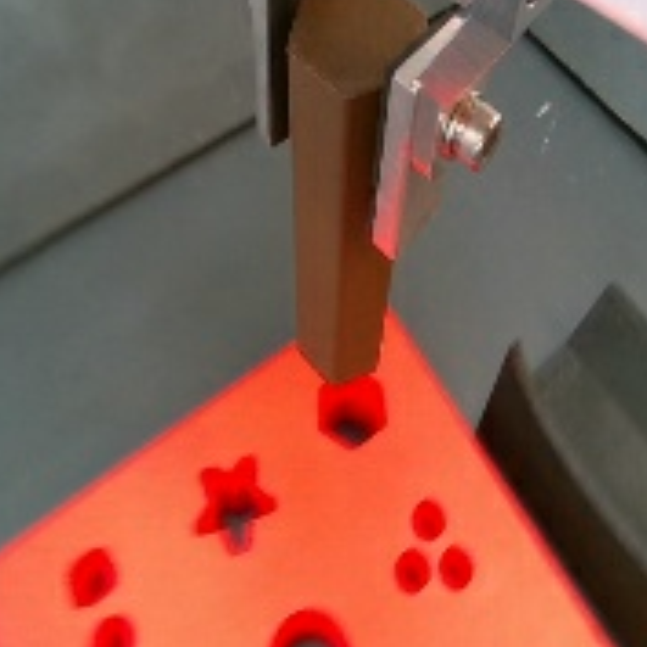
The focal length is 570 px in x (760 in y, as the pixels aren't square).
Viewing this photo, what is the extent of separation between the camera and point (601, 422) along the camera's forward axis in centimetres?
34.4

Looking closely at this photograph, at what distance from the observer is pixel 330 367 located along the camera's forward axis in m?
0.194

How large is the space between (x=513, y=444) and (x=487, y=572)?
0.068 meters

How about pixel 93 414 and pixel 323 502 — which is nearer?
pixel 323 502

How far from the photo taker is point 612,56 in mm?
454

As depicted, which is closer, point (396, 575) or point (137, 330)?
point (396, 575)

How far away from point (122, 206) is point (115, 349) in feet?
0.305

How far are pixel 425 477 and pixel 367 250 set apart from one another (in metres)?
0.150

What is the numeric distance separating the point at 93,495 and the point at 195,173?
21.4 centimetres

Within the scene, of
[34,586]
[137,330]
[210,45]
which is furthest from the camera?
[210,45]

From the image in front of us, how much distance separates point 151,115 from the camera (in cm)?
41.5

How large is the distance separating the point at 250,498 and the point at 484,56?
233 mm

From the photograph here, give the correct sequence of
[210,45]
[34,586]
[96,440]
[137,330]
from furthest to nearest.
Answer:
[210,45] > [137,330] > [96,440] > [34,586]

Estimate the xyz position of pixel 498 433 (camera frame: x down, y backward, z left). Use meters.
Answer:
(0.046, -0.326, -0.098)

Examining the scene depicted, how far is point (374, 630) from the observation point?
0.256 m

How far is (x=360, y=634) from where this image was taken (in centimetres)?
25.5

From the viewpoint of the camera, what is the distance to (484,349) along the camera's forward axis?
37.1 centimetres

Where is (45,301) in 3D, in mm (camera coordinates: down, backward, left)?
(-11, -383, 189)

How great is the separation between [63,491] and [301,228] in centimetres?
23.9

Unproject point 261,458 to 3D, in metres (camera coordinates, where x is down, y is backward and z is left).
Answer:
(0.050, -0.288, 0.031)

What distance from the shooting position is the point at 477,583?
26.4cm

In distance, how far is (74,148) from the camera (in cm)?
39.6
